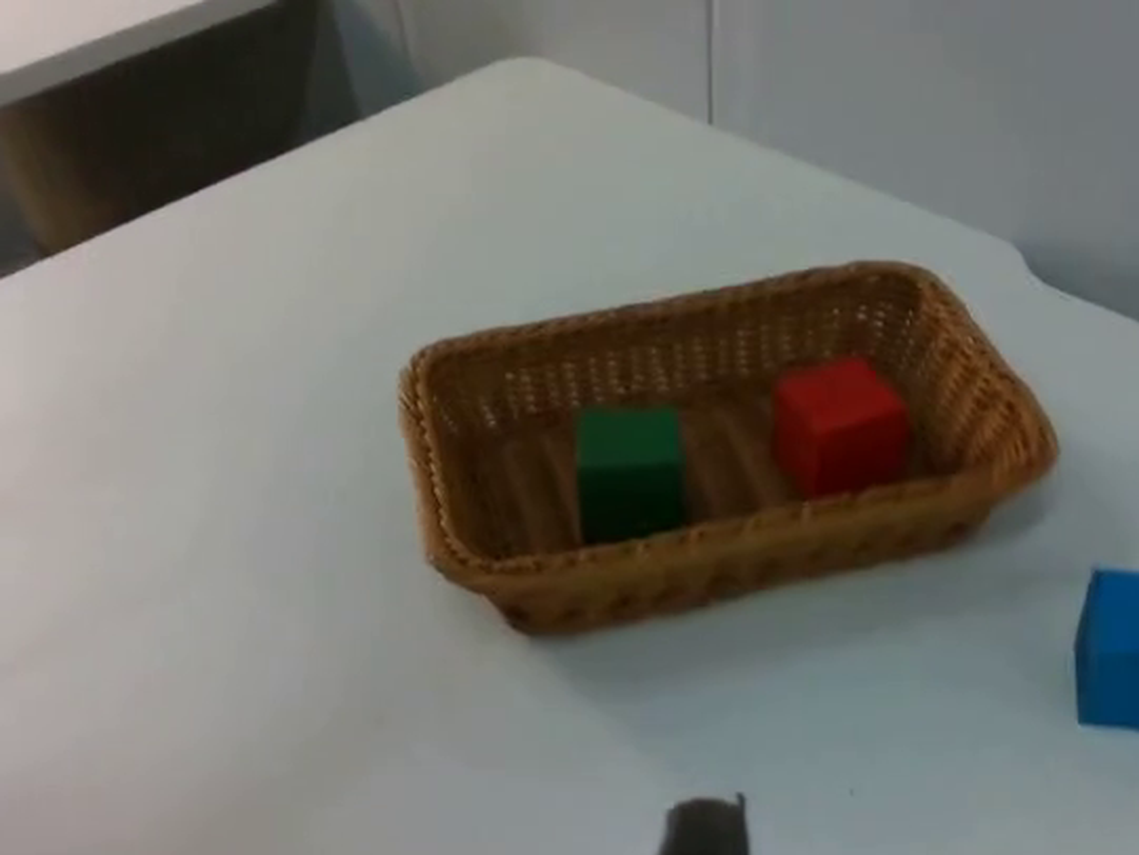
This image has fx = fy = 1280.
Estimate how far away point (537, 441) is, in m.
0.687
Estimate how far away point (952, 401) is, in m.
0.657
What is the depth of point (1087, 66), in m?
0.727
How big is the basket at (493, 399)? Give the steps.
True size ≈ 29.0 cm
Edges: (418, 502), (1026, 388)
Apparent size = √((1026 - 418)² + (502 - 388)²) = 619 px
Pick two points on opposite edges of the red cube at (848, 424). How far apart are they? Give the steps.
True size ≈ 7.1 cm
Edges: (774, 443), (905, 411)
Apparent size = √((905 - 774)² + (443 - 411)²) = 135 px
